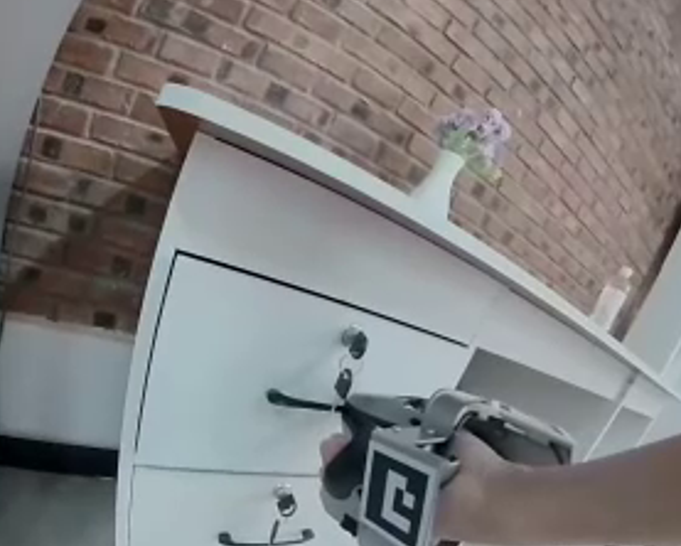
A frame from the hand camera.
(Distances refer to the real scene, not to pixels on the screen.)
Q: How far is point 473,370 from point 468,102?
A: approx 710 millimeters
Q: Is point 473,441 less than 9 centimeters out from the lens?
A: No.
